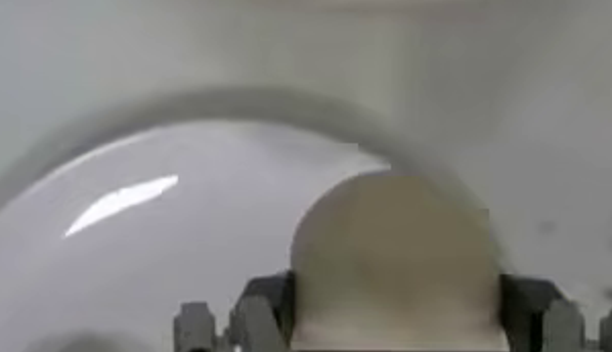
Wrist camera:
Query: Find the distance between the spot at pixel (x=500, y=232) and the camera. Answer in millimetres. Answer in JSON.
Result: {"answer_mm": 419}
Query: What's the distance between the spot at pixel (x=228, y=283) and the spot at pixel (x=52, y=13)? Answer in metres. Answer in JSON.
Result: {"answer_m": 0.192}
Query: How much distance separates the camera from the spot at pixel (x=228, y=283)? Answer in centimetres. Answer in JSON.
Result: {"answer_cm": 39.7}
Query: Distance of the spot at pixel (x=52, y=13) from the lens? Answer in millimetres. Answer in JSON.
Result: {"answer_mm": 409}
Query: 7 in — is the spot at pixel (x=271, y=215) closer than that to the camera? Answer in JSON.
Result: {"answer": false}
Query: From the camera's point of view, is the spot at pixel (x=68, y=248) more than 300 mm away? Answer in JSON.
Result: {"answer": true}
